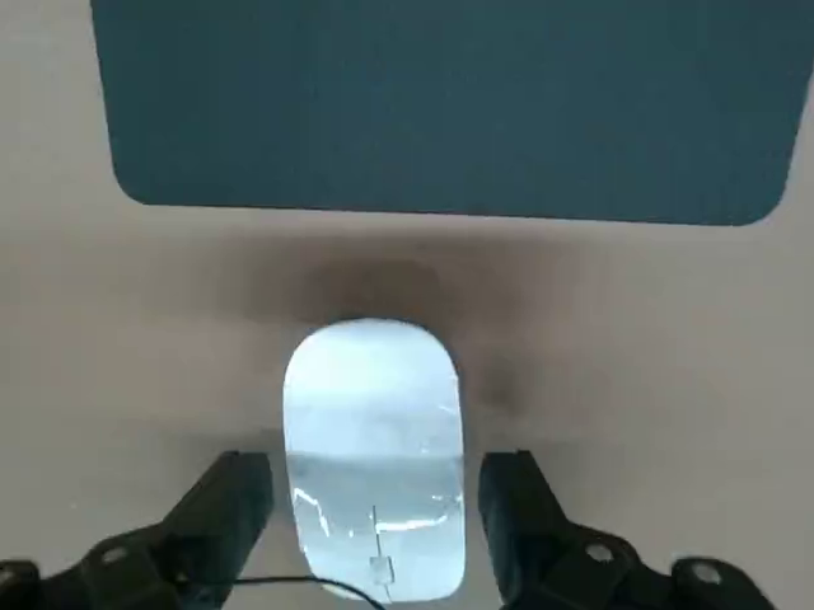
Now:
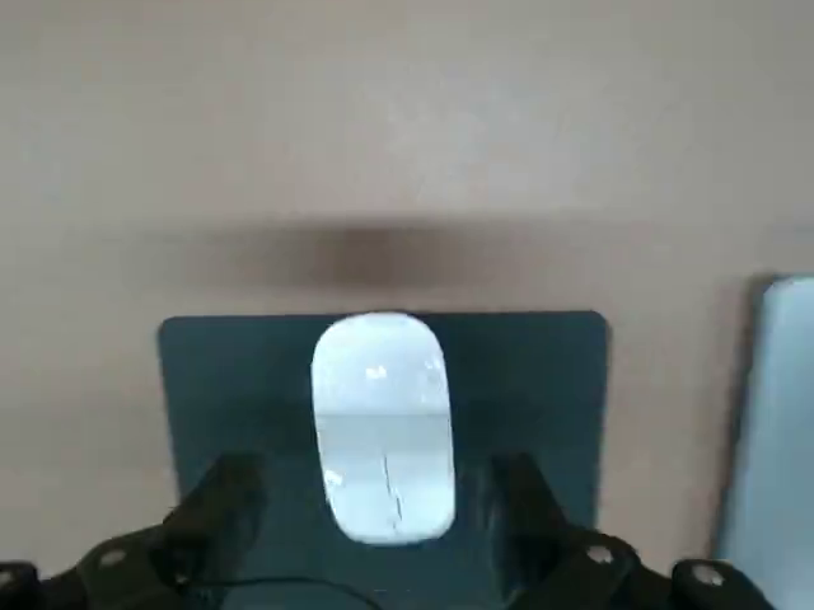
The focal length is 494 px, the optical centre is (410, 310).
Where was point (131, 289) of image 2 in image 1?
out of view
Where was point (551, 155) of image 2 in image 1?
out of view
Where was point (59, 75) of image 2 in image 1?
out of view
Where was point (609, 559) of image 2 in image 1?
on the gripper
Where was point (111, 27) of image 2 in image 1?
out of view
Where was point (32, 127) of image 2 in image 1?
out of view
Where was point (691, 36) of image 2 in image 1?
out of view
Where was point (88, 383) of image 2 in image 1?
out of view
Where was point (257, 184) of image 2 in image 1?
out of view
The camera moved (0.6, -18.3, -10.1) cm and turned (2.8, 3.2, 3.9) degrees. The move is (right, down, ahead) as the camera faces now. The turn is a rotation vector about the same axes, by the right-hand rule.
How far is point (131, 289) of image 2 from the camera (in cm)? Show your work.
In image 1: out of view, so can't triangulate
Depth ≈ 22.3 cm
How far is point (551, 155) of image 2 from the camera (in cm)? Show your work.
In image 1: out of view, so can't triangulate
Depth ≈ 20.6 cm
